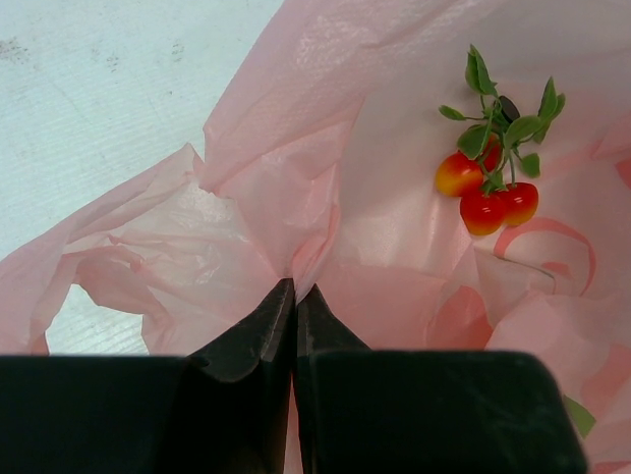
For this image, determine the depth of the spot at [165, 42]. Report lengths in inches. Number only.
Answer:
9
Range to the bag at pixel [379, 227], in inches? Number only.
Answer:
9
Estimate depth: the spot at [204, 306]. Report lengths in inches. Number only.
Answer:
7
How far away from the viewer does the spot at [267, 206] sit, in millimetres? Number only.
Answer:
158
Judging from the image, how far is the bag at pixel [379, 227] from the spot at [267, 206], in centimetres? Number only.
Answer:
10
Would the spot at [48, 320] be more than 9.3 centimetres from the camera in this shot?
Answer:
yes
